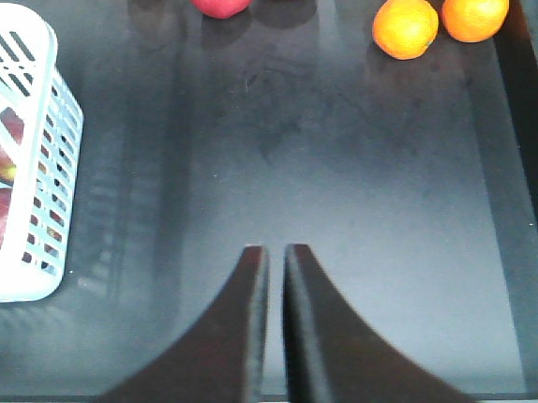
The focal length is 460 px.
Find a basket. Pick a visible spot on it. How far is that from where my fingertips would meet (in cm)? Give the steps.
Where the fingertips would meet: at (275, 279), depth ≈ 12.0 cm
Basket: at (18, 77), depth ≈ 49.7 cm
Ahead = object depth − fingertip depth = 49.7 − 12.0 = 37.7 cm
Right of the fingertips ≈ -27.1 cm
Down from the fingertips ≈ -12.2 cm
Distance = √(ahead² + right² + down²) = √(37.7² + (-27.1)² + (-12.2)²) = 48.0 cm
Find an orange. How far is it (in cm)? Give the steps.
Pixel: (405, 22)
Edge pixels: (380, 9), (431, 43)
Size in the image = √((431 − 380)² + (43 − 9)²) = 61 px
True size ≈ 7.0 cm
Distance from the camera = focal length × true size / size in the image = 460 × 7.0 / 61 = 52.8 cm
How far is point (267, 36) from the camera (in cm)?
59.8
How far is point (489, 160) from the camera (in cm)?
52.5
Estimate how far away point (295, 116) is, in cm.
55.2
